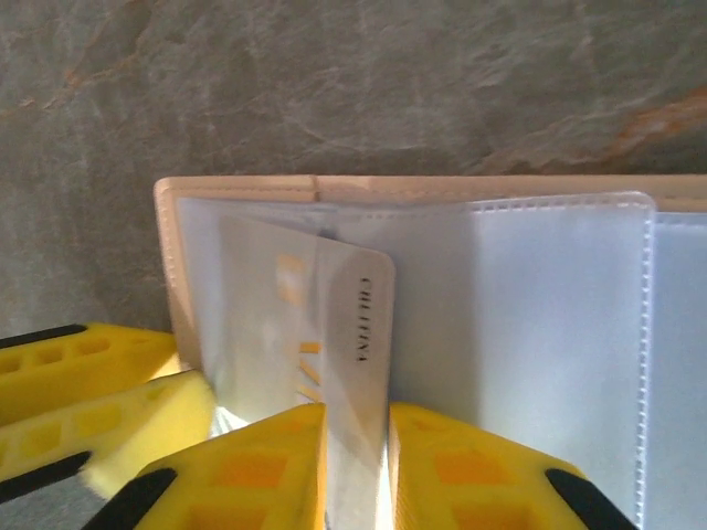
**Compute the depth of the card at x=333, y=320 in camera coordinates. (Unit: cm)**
9.7

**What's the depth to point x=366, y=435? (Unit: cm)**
9.8

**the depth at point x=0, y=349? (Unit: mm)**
133

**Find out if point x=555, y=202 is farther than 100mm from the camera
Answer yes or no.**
No.

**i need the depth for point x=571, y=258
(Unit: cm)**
7.4

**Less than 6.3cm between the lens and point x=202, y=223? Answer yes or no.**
No.

